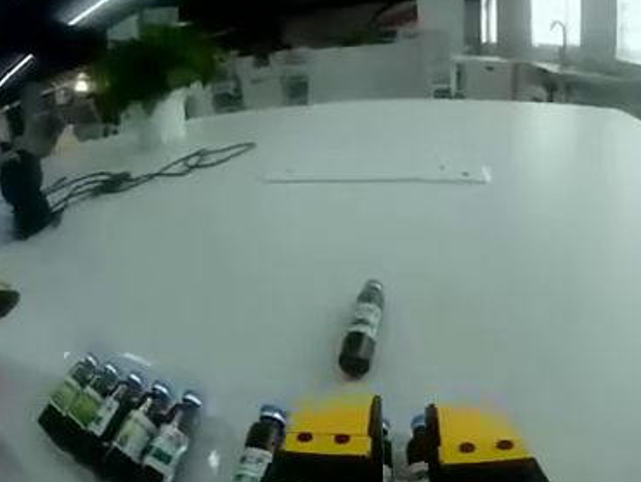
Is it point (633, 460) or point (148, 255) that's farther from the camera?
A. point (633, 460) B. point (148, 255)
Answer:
B.
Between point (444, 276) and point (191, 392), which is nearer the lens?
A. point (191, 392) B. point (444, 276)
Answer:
A.
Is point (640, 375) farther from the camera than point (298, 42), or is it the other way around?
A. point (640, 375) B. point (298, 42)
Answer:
B.
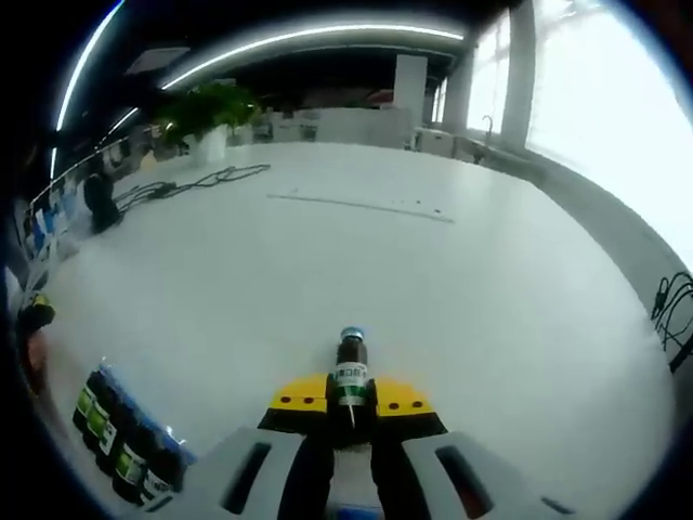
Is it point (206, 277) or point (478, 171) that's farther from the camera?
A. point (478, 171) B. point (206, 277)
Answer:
A.
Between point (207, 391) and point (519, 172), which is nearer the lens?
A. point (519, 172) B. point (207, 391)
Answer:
B.
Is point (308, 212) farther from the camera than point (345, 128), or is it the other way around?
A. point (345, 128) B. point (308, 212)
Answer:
A.
